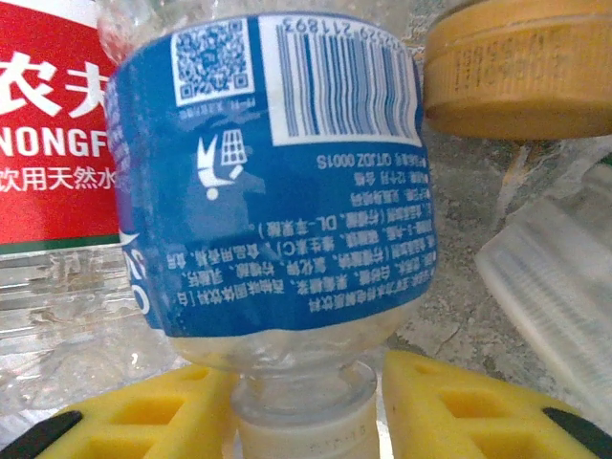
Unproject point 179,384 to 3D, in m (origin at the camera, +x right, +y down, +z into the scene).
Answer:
(-0.025, 0.031, 0.074)

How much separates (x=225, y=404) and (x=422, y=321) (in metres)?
0.058

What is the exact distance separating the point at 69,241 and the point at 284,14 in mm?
64

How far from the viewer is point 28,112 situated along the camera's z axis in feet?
0.251

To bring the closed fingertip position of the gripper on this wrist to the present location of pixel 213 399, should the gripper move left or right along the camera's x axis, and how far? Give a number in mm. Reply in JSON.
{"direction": "left", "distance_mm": 19}

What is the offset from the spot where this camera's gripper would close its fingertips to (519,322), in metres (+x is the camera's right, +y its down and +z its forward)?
(0.054, -0.011, 0.003)

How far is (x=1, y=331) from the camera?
0.161 m

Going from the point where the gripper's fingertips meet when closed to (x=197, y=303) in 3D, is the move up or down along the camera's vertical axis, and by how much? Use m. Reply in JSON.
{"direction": "up", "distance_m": 0.024}

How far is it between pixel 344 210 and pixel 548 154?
0.228 feet

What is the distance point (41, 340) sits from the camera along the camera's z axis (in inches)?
6.10

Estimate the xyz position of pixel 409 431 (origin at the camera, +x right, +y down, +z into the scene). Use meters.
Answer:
(0.019, 0.037, 0.068)

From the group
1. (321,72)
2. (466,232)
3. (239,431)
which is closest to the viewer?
(321,72)

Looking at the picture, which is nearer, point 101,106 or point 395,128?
point 395,128

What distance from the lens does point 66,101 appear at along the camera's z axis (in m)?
0.080

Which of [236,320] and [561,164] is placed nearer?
[236,320]

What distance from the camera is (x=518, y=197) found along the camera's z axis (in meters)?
0.096

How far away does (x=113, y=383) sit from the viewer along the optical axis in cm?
14.5

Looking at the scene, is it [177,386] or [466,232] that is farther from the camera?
[466,232]

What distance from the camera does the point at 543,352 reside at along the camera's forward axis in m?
0.094

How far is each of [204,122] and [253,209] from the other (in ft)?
0.047

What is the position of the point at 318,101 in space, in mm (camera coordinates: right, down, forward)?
(2, -18, 53)

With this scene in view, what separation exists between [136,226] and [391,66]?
49mm

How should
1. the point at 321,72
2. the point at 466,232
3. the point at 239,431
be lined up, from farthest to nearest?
the point at 466,232
the point at 239,431
the point at 321,72

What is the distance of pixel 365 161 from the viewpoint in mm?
56

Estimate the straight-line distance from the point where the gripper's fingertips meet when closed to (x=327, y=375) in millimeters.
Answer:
26

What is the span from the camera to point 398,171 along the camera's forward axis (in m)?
0.060
